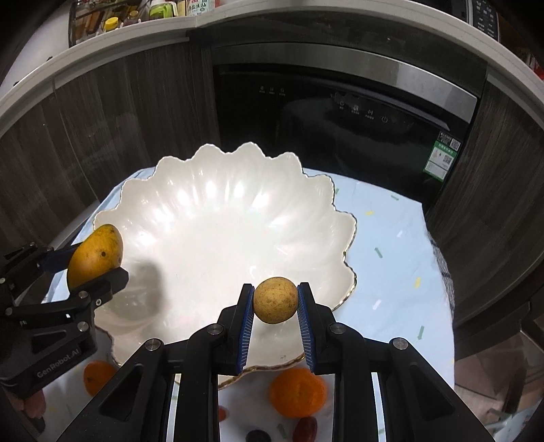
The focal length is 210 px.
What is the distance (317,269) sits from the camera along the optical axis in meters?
0.19

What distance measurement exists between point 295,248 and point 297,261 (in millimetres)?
18

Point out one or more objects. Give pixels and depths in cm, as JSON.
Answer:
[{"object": "small round fruit", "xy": [275, 299], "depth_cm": 10.2}]

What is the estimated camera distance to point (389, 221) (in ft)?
0.87

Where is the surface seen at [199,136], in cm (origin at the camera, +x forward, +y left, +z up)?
(56.1, 22.9, 29.8)

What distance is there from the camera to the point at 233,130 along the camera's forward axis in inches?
20.93

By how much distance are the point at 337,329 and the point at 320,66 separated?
0.40 meters

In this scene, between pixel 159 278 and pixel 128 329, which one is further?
pixel 159 278

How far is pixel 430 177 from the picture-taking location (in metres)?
0.29

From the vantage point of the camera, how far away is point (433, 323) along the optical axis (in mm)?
165

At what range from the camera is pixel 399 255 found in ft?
0.75

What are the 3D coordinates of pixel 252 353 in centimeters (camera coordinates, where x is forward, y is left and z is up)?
(14.1, 1.7, -9.1)

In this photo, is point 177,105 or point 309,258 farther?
point 177,105

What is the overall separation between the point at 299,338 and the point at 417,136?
13.76 inches

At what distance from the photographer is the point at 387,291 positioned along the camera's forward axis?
0.20 meters

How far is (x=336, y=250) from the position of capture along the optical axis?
0.18 meters

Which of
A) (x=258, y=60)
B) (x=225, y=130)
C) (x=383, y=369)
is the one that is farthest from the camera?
(x=225, y=130)

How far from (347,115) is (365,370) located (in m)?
0.39
